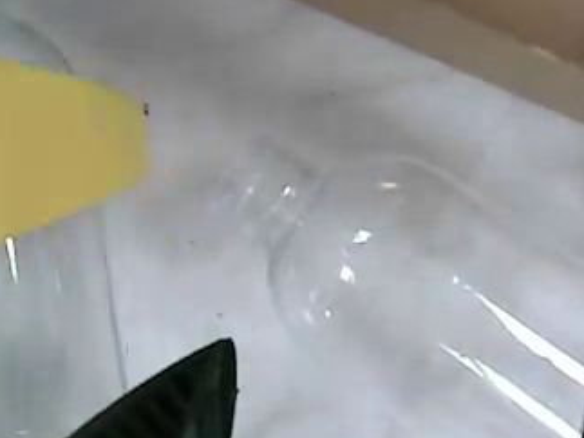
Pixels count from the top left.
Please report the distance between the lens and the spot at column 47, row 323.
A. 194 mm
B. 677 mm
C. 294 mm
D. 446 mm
A
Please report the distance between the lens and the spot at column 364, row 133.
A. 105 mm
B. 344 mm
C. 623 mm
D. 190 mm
D
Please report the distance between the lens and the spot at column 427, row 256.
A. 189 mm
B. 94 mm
A
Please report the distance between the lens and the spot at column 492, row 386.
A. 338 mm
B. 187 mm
B
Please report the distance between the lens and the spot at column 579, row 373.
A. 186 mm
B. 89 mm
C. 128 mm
A
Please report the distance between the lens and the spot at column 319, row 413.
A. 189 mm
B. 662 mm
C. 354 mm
A
